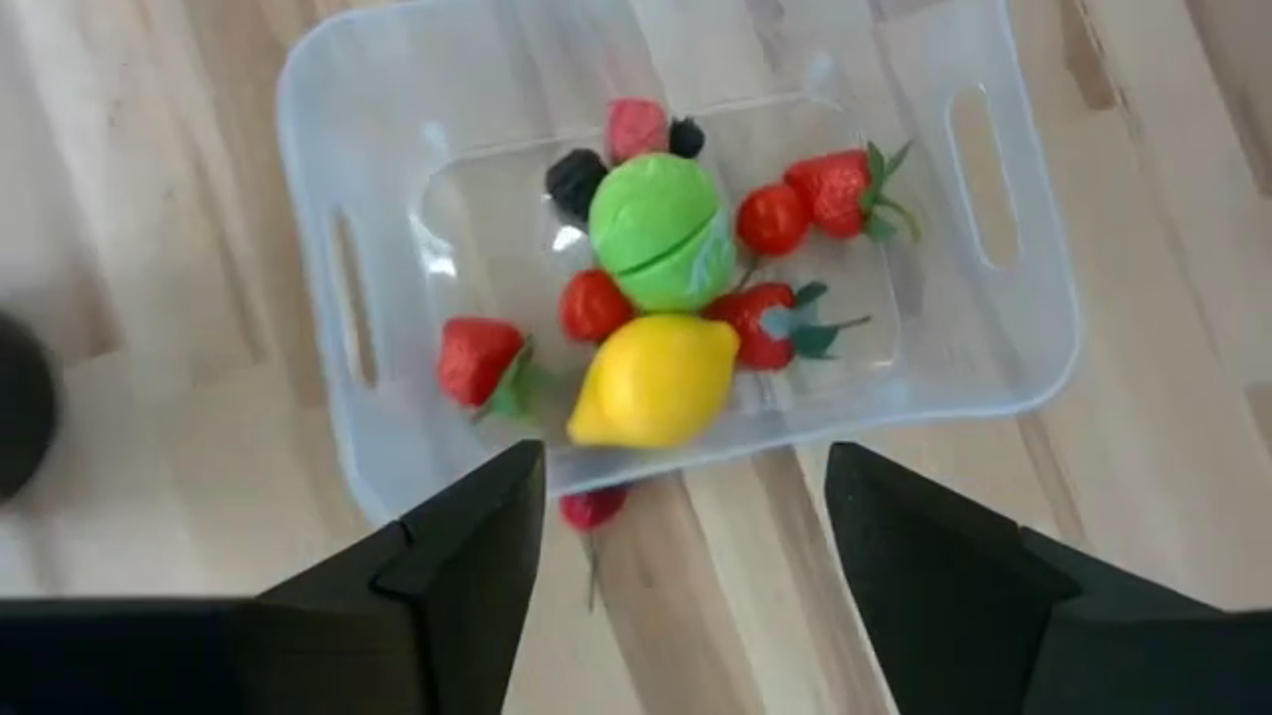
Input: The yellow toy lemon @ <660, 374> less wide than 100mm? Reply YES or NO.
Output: YES
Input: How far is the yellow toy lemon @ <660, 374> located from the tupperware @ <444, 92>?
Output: around 139mm
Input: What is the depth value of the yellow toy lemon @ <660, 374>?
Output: around 202mm
